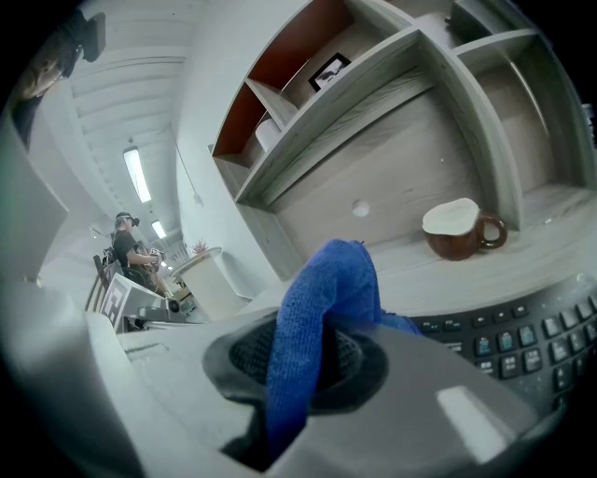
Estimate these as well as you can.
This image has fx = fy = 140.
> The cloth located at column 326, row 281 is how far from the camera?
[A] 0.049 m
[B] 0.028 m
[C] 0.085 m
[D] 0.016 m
C
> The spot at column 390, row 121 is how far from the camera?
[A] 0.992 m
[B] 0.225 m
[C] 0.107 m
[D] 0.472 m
B
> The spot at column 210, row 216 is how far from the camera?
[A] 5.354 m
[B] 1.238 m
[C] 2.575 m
B
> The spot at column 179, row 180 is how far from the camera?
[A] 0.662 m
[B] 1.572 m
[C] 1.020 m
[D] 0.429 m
B
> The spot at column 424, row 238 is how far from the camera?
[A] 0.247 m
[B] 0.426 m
A
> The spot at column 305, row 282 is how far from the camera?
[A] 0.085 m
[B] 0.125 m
A
